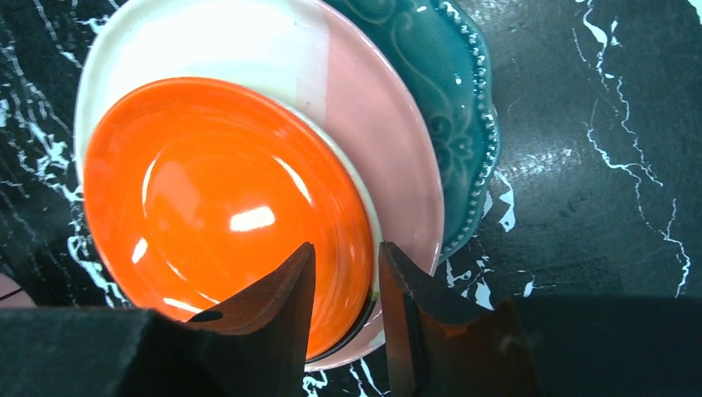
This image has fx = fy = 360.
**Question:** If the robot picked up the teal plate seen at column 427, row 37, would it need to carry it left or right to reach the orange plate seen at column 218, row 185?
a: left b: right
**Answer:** a: left

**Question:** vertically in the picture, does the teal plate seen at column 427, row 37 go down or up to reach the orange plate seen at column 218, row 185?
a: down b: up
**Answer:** a: down

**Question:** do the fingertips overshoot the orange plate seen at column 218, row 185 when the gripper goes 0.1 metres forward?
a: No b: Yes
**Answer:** b: Yes

